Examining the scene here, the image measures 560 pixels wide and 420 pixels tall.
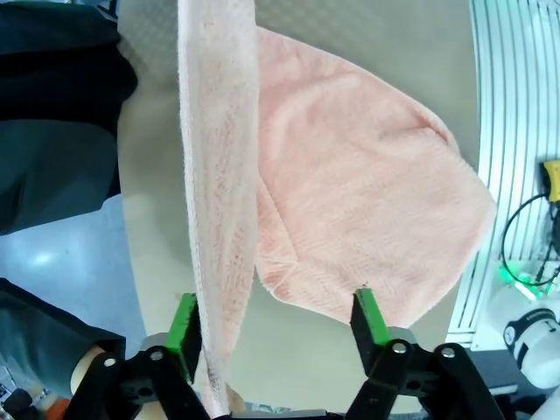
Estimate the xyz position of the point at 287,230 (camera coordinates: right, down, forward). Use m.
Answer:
(0.013, 0.024, 0.490)

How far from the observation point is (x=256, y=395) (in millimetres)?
599

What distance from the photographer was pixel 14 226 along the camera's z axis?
0.355 metres

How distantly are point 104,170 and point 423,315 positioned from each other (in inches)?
24.09

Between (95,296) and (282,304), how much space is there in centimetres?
178.1

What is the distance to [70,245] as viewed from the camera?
173.1 cm

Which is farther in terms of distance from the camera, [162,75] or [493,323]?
[493,323]

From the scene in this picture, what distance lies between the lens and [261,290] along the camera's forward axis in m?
0.527

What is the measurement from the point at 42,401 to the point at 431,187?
3028mm

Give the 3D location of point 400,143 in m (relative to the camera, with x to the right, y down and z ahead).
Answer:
(0.170, -0.101, 0.414)

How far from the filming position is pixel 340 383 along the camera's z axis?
552 millimetres

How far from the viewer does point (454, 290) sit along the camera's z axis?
1.517ft

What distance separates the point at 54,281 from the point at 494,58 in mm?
2604

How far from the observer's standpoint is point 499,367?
4.706ft

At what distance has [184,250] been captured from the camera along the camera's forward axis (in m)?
0.538

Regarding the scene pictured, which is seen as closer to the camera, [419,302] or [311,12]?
[311,12]

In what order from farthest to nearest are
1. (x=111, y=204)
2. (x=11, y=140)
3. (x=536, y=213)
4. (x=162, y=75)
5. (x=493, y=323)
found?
(x=111, y=204) > (x=493, y=323) > (x=536, y=213) > (x=162, y=75) > (x=11, y=140)

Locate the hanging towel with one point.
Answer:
(220, 220)
